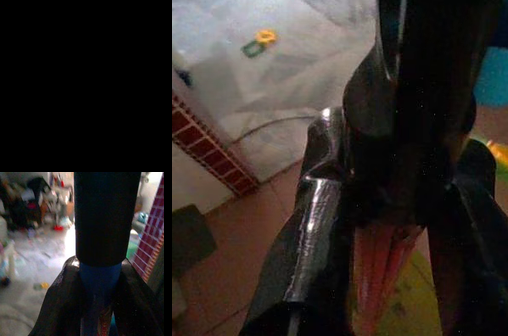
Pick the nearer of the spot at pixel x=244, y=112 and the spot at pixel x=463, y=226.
the spot at pixel x=463, y=226

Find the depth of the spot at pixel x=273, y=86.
116.8cm

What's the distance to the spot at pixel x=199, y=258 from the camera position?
93.4cm

